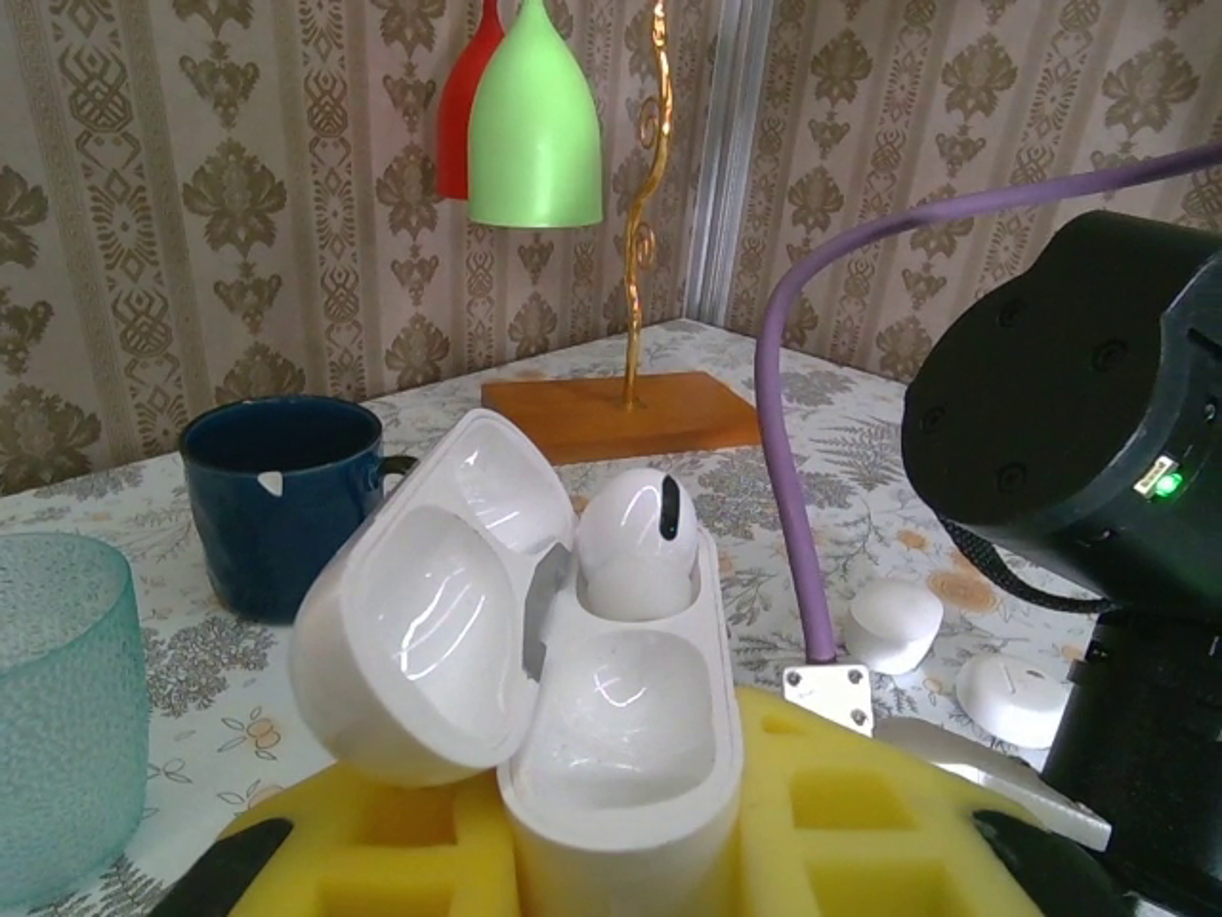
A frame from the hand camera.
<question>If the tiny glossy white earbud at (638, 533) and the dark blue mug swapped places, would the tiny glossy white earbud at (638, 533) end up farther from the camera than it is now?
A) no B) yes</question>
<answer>B</answer>
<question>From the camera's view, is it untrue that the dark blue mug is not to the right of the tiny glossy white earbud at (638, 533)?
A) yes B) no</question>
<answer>B</answer>
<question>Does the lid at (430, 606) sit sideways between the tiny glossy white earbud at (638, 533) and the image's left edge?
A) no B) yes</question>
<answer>B</answer>
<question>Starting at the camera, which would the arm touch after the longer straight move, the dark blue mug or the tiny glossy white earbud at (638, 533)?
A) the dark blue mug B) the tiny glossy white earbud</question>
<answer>A</answer>
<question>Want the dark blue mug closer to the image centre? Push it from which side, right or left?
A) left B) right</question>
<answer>A</answer>
